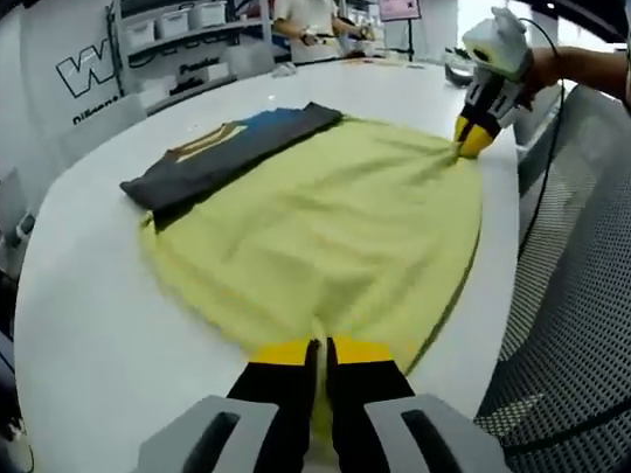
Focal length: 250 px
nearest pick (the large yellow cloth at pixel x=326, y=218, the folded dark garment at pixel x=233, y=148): the large yellow cloth
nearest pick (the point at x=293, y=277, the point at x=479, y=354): the point at x=479, y=354
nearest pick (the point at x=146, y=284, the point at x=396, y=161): the point at x=146, y=284
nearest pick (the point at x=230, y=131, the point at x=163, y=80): the point at x=230, y=131
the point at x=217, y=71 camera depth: 187.6 cm
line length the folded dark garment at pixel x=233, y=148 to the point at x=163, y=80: 225.3 cm
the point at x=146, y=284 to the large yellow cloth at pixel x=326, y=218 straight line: 15.6 cm
